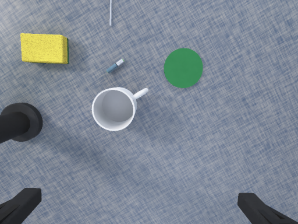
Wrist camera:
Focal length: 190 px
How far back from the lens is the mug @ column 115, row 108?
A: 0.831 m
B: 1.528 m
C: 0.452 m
C
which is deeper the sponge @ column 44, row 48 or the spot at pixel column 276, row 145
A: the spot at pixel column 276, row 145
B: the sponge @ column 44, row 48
A
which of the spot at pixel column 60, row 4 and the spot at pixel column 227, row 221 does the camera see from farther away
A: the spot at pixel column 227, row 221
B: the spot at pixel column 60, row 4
A
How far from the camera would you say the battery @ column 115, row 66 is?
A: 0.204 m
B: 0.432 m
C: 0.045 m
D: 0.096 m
B
